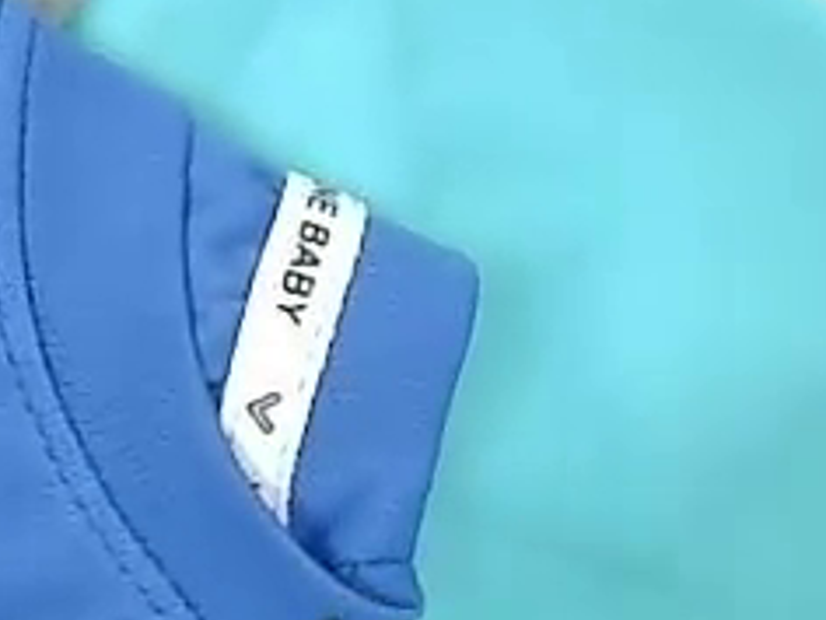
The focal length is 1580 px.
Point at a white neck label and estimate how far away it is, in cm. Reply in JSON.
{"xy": [285, 331], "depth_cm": 18.7}
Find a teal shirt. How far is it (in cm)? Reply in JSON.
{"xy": [687, 348], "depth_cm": 23.7}
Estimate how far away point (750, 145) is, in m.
0.236
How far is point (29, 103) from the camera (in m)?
0.185
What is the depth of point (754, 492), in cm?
24.1
